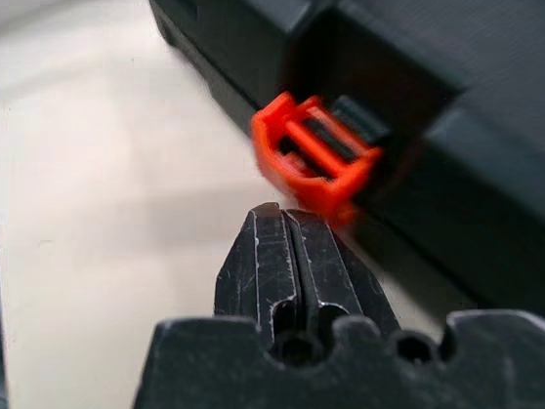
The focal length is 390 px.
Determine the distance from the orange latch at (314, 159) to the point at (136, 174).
2.7 inches
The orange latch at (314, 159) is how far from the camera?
3.8 inches
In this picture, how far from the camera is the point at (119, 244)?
4.7 inches
